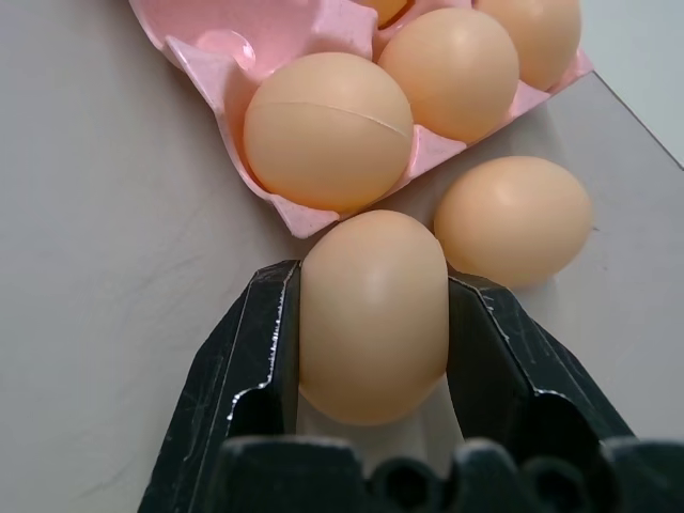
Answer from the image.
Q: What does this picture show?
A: A black gripper has a light brown egg between its jaws, with another egg beside it and a pink carton holding more eggs on a pale grey surface.
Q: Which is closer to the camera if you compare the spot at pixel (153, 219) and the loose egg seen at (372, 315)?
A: The loose egg seen at (372, 315).
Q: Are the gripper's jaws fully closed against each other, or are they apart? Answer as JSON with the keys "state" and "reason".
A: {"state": "apart", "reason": "The jaws are partly open, with an egg between them keeping them from meeting."}
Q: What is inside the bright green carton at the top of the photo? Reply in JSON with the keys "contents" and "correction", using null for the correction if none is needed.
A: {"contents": "eggs", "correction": "The carton is pink, not bright green."}
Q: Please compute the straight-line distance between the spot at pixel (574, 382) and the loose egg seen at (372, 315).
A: 35 millimeters.
